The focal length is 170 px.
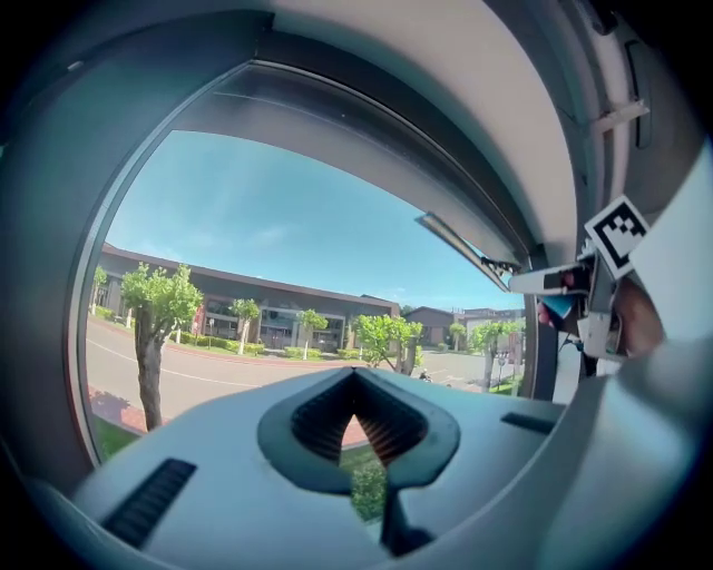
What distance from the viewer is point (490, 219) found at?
2.196ft

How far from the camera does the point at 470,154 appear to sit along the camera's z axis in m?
0.407

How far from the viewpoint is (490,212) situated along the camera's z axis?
0.610 m

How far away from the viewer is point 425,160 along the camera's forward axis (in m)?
0.468
